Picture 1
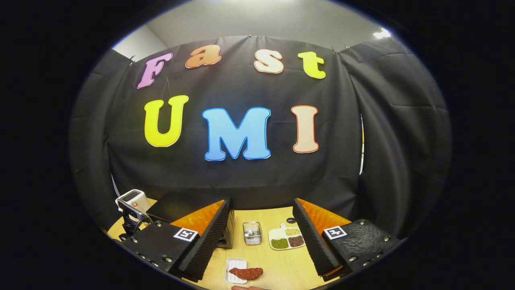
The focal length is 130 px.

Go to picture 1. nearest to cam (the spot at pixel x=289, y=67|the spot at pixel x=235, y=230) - the spot at pixel x=235, y=230
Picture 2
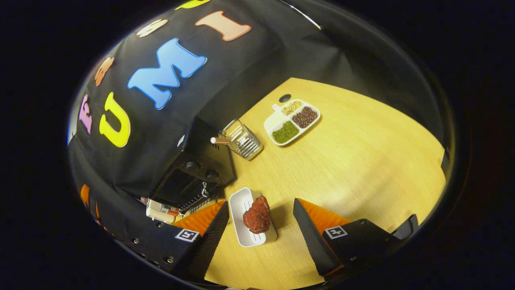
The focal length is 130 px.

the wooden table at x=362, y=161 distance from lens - 18.0 cm
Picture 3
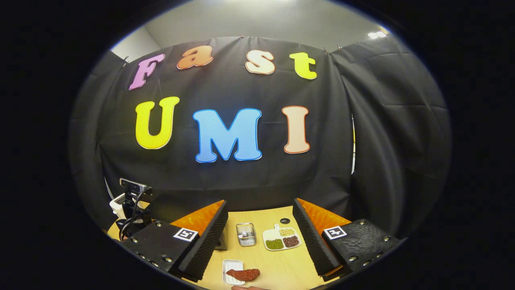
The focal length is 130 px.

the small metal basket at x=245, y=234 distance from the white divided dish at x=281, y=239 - 14.9 cm
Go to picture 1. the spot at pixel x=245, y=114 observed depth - 60.2 cm
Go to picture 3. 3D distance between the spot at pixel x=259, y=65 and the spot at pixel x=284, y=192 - 84.2 cm
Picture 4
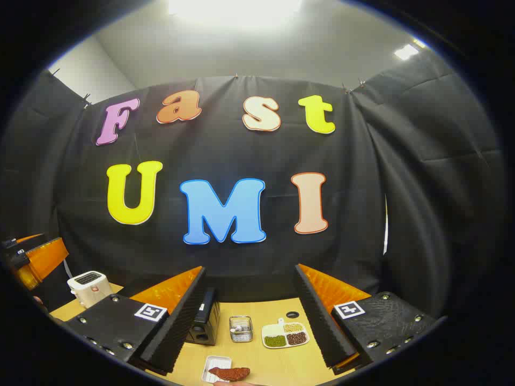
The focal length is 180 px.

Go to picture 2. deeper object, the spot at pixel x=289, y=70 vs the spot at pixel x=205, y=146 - the spot at pixel x=289, y=70
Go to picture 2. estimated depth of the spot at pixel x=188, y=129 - 33.6 cm
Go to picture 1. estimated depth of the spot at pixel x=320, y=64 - 60.7 cm
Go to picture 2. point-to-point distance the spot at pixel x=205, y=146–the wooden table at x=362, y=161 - 38.0 cm
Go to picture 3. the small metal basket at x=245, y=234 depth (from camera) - 41.3 cm
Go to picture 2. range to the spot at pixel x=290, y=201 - 22.9 cm
